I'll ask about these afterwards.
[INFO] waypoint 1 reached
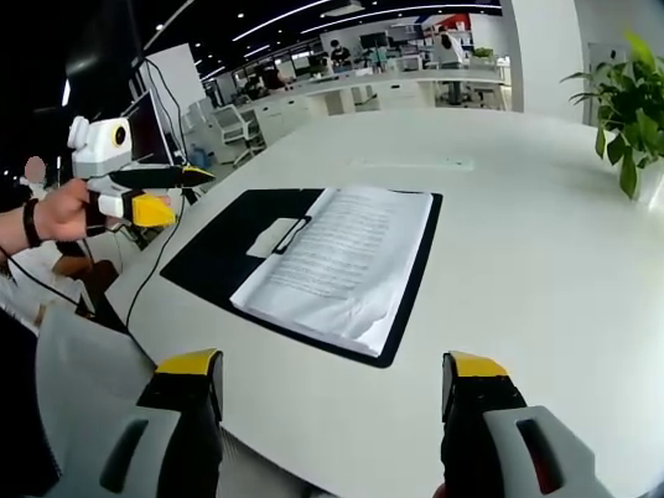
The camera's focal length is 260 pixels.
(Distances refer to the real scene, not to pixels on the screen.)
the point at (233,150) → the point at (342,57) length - 3.3 m
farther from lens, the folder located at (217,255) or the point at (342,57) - the point at (342,57)
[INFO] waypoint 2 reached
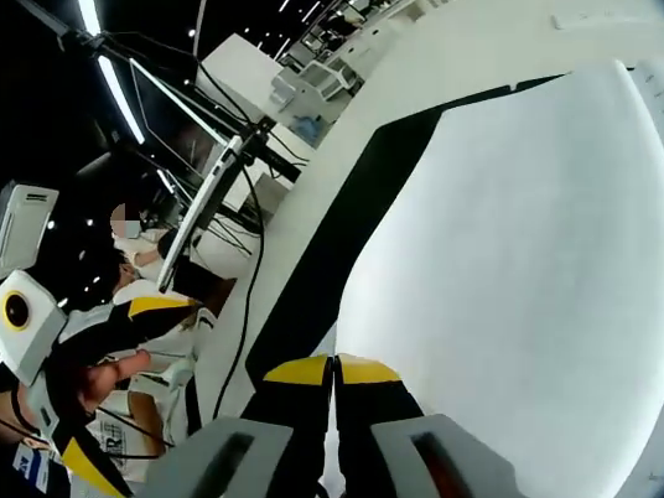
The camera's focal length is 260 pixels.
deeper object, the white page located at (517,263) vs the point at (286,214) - the point at (286,214)
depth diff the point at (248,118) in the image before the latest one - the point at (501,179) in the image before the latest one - 2.6 m
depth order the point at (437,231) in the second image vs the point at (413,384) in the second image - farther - the point at (437,231) in the second image
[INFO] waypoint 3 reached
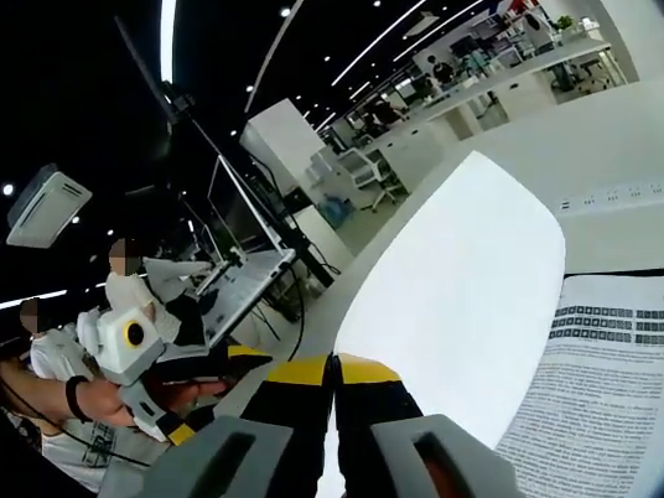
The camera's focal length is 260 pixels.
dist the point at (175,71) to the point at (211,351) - 2.5 m
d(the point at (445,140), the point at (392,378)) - 2.7 m
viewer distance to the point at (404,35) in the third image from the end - 3.6 m
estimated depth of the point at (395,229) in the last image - 0.6 m
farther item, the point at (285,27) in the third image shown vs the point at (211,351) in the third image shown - the point at (285,27) in the third image shown
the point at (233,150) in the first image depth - 3.3 m
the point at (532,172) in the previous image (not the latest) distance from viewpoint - 0.1 m
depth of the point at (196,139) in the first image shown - 3.5 m
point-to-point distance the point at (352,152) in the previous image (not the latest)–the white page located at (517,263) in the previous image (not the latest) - 0.3 m
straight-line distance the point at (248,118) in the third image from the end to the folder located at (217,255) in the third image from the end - 3.3 m
